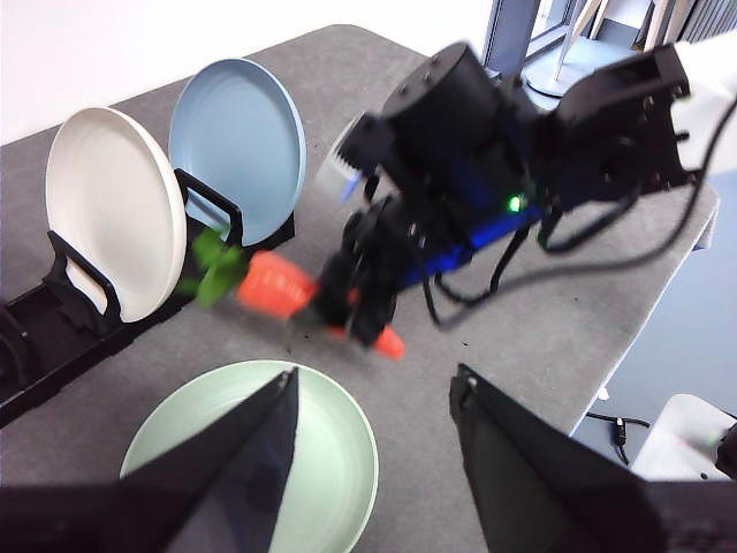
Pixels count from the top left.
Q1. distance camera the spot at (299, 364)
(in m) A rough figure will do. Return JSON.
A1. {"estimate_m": 0.51}

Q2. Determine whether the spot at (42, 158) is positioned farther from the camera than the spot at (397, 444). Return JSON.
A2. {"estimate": true}

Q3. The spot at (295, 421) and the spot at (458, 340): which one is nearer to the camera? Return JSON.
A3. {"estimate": "spot at (295, 421)"}

